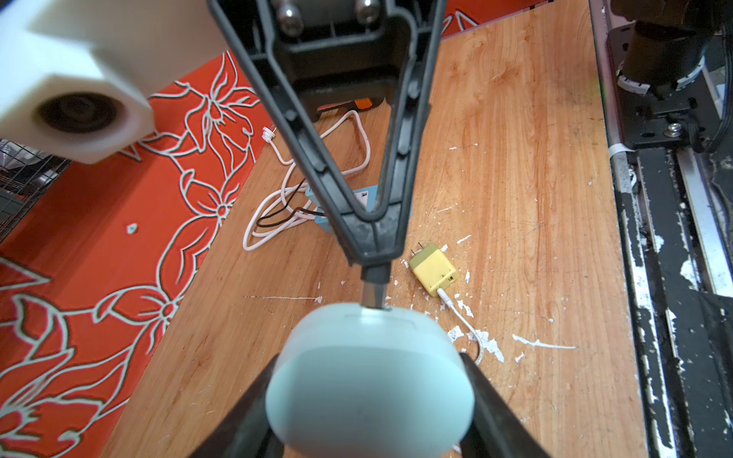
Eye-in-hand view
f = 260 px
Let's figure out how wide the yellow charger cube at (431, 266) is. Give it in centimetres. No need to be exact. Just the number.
4
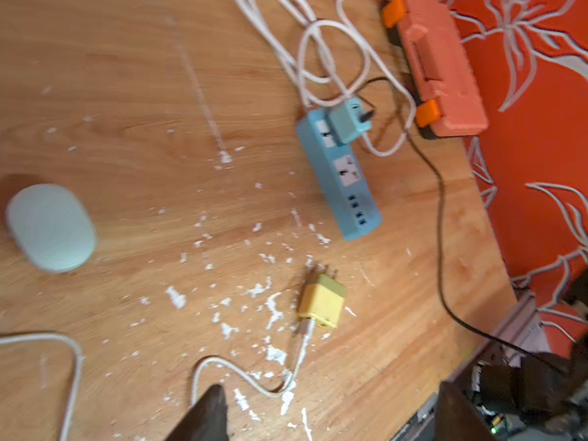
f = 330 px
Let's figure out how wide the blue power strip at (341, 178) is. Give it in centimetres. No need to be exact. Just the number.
5
